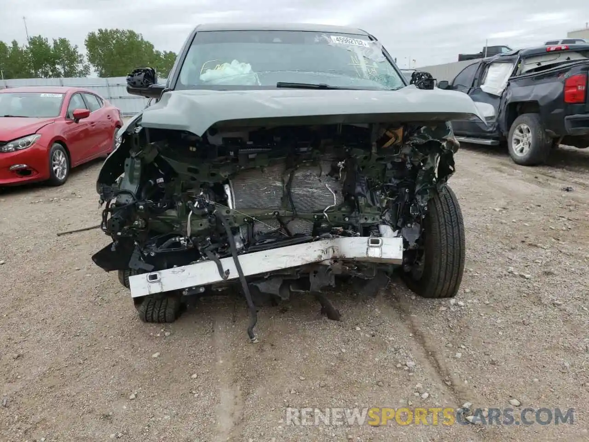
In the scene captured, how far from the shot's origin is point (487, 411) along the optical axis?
2156 millimetres

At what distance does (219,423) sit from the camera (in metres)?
2.14

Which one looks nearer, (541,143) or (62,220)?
(62,220)

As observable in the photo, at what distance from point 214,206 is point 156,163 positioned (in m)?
0.45

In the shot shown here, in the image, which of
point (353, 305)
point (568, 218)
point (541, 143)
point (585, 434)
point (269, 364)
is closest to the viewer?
point (585, 434)

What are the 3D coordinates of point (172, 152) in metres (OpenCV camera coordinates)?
(-0.68, -0.38, 2.46)

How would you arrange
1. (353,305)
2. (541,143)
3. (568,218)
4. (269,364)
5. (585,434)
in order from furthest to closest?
1. (541,143)
2. (568,218)
3. (353,305)
4. (269,364)
5. (585,434)

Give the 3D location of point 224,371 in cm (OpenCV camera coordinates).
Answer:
(-39, 85, 250)

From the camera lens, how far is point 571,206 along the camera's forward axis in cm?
508

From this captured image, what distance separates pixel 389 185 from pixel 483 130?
5.93 metres

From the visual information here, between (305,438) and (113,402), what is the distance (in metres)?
1.03

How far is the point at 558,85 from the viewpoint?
6.14 metres

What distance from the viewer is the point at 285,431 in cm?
207

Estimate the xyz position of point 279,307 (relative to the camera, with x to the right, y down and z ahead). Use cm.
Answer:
(-11, 61, 314)

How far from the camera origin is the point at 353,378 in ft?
7.92

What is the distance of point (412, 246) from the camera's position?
2945 mm

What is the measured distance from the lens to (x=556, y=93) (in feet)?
20.4

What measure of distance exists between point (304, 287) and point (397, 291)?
3.16 feet

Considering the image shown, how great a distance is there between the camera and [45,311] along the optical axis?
3.22m

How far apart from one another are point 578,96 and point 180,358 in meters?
6.08

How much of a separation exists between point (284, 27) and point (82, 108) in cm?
528

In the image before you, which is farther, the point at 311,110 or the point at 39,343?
the point at 39,343

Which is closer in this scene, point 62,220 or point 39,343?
point 39,343
